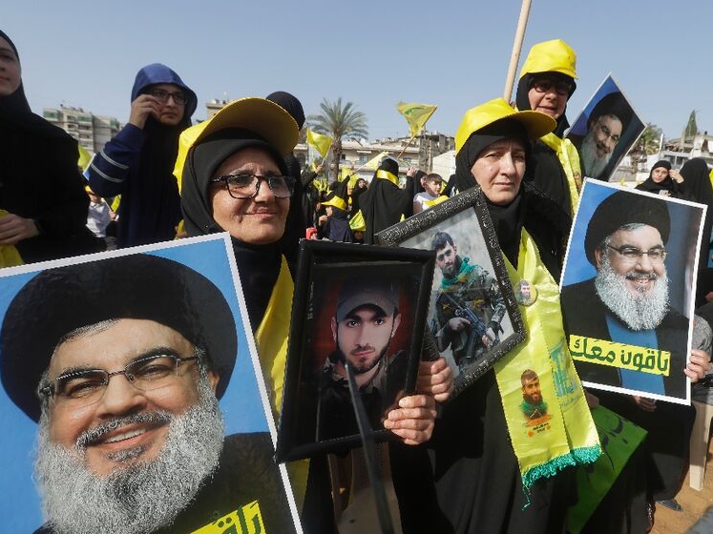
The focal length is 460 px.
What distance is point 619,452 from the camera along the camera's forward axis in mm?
2290

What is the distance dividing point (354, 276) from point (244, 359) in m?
0.31

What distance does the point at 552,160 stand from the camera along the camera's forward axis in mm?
2566

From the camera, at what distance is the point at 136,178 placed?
2528 millimetres

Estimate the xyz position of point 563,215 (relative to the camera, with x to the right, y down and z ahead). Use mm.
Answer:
(1016, -256, 2222)

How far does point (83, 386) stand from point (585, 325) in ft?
5.94

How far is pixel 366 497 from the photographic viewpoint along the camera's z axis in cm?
132

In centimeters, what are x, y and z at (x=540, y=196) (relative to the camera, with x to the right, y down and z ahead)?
(87, -33, 215)

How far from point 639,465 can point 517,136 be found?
2163mm

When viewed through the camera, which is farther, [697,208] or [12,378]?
[697,208]

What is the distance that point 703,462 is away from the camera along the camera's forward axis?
3514mm

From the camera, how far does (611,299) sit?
191 centimetres

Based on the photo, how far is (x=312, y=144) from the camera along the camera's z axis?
30.5 ft

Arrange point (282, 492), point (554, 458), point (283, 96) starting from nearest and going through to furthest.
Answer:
point (282, 492) → point (554, 458) → point (283, 96)

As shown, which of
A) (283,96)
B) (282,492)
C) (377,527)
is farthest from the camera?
(283,96)

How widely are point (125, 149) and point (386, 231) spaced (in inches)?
65.7

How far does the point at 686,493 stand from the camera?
348cm

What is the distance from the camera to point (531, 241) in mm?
1922

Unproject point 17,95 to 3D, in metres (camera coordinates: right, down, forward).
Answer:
(-1.51, -0.77, 2.10)

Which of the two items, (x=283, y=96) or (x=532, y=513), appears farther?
(x=283, y=96)

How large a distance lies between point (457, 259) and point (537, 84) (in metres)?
1.86

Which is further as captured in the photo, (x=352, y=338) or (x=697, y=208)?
(x=697, y=208)

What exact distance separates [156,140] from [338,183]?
27.5ft
